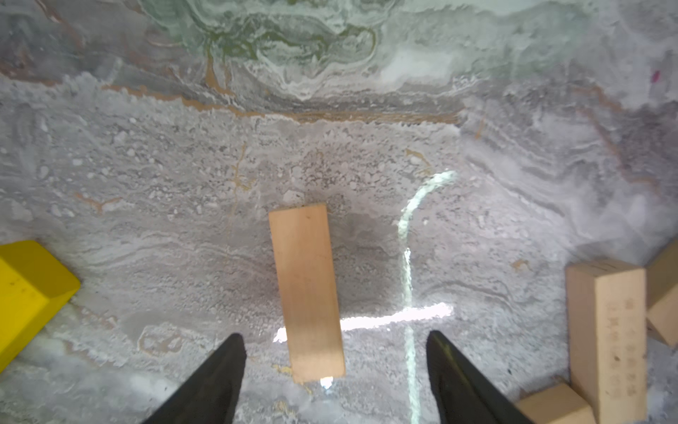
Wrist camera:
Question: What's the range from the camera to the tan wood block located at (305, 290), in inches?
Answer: 4.1 inches

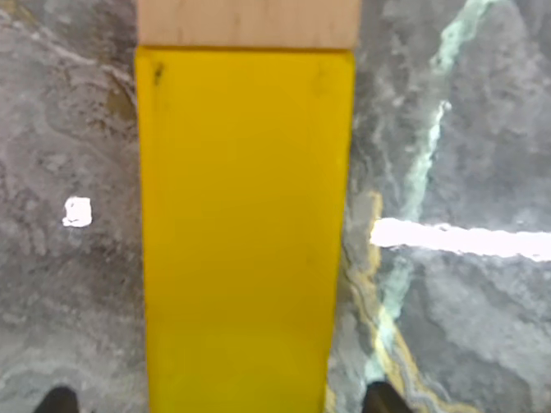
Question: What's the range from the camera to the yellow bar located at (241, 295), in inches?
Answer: 3.5 inches

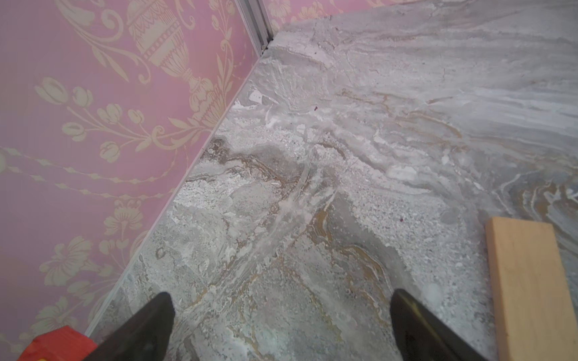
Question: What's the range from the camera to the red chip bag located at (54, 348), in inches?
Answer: 6.8 inches

